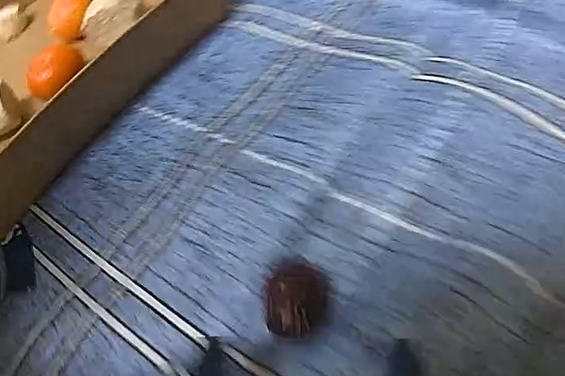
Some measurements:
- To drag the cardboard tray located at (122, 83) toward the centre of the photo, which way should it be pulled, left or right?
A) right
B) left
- A
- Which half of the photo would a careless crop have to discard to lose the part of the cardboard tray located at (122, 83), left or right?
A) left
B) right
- A
